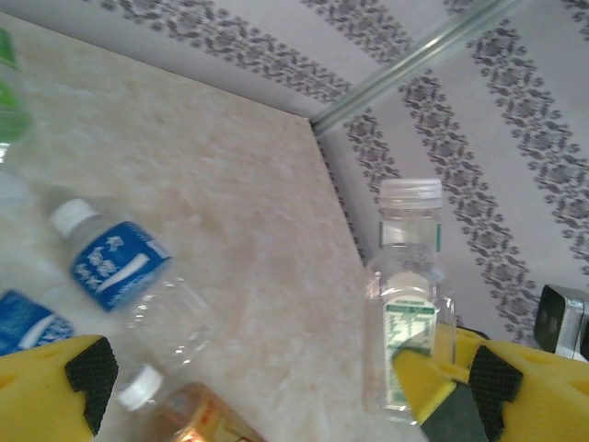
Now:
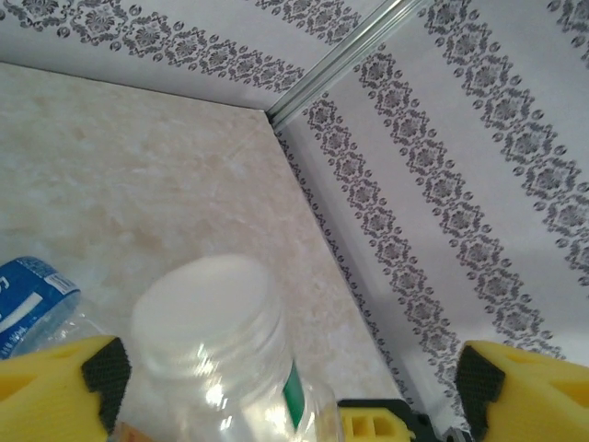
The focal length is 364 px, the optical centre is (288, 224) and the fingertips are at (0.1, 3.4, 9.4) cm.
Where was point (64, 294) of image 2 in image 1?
[162, 258]
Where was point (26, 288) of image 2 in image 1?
[134, 248]
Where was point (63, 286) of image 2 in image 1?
[161, 252]
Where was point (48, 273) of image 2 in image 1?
[149, 239]
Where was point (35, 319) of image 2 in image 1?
[140, 277]
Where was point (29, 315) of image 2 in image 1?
[137, 272]
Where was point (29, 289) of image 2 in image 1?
[137, 250]
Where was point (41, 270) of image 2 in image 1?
[144, 235]
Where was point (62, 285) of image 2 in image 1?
[160, 251]
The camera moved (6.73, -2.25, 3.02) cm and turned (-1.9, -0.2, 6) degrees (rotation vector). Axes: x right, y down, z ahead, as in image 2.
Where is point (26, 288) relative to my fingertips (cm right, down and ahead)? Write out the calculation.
In image 1: (134, 248)
Lens distortion: small
Corrected for the turn = (134, 248) rotated by (1.9, 0.2, -6) degrees = (139, 252)
Disparity in x = 139 - 26 = 113 px
Pixels from centre = 139 - 288 = -149 px
Depth = (focal length * move right - pixels from centre * move ahead) / disparity = (364 * 6.73 - (-149) * 3.02) / 113 = (2449.72 - (-449.98)) / 113 = 2899.7 / 113 = 25.7 cm
Right of the camera: about -18.8 cm
Down from the camera: about 4.6 cm
Offset = (right, down, depth) - fingertips = (-18.8, 4.6, 25.7) - (0.1, 3.4, 9.4) = (-18.9, 1.2, 16.3) cm
Would closing now pinch that exact spot? no
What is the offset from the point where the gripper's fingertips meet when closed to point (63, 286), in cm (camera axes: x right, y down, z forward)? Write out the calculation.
In image 1: (161, 252)
Lens distortion: small
Corrected for the turn = (161, 252) rotated by (1.9, 0.2, -6) degrees = (166, 253)
Disparity in x = 166 - 63 = 103 px
Pixels from centre = 166 - 288 = -122 px
Depth = (focal length * move right - pixels from centre * move ahead) / disparity = (364 * 6.73 - (-122) * 3.02) / 103 = (2449.72 - (-368.44)) / 103 = 2818.16 / 103 = 27.4 cm
Right of the camera: about -17.1 cm
Down from the camera: about 4.8 cm
Offset = (right, down, depth) - fingertips = (-17.1, 4.8, 27.4) - (0.1, 3.4, 9.4) = (-17.2, 1.4, 18.0) cm
Would closing now pinch that exact spot? no
